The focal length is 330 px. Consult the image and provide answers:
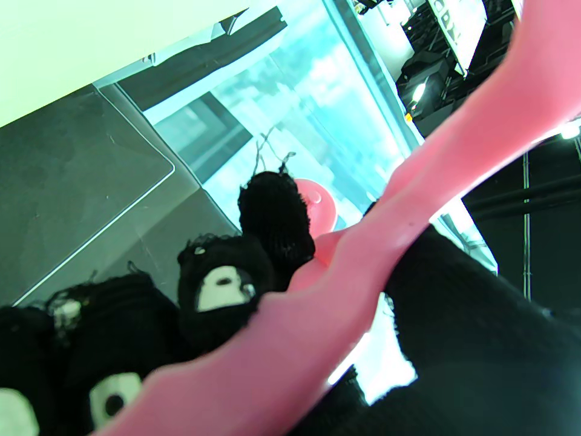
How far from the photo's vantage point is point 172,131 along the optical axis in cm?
54.4

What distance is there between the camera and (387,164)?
0.985 meters

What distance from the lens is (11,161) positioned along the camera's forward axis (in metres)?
0.374

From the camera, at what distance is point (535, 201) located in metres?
3.097

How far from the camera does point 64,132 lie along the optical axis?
425mm

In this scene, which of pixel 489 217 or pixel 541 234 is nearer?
pixel 541 234

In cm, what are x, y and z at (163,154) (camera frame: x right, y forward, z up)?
(-20.5, 51.5, 10.2)

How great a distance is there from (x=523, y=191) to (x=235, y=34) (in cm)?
335.9

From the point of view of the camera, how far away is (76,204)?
407 mm

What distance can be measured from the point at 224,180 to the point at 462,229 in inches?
37.04

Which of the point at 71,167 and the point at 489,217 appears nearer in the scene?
the point at 71,167

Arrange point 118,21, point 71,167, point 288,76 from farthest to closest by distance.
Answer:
point 288,76, point 71,167, point 118,21

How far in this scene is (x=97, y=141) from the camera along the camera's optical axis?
1.483ft

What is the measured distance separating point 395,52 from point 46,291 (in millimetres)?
4334

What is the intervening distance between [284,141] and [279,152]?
39 millimetres

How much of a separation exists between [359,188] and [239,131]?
1.129 feet

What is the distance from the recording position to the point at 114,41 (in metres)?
0.349

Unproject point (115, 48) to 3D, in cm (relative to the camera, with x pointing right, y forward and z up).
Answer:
(-20.2, 36.6, 19.6)

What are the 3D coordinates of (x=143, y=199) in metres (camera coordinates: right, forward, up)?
(-0.216, 0.466, 0.027)

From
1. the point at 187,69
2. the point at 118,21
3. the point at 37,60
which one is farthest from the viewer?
the point at 187,69

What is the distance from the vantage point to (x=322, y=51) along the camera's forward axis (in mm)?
910

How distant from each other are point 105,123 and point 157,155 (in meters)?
0.086

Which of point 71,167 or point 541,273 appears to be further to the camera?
point 541,273
